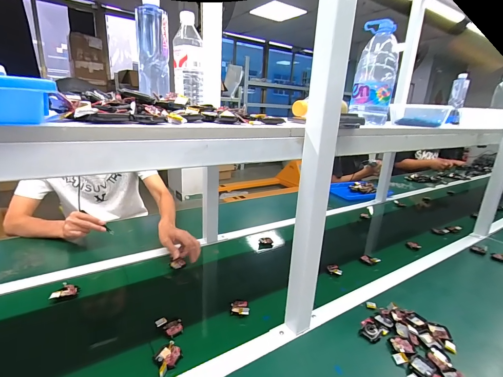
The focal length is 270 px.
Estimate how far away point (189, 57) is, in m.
0.608
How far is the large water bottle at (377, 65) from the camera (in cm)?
69.8
